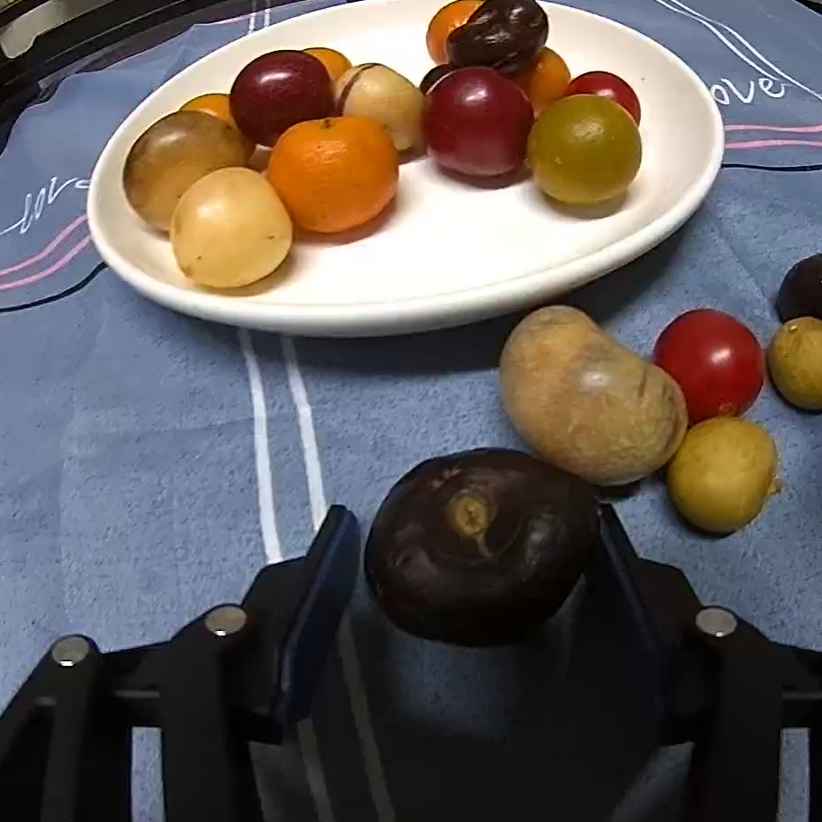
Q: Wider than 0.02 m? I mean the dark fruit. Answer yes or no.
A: Yes
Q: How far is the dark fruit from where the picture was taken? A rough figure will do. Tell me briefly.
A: Approximately 0.10 m.
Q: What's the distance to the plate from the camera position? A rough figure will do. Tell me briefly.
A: Maybe 0.14 m.
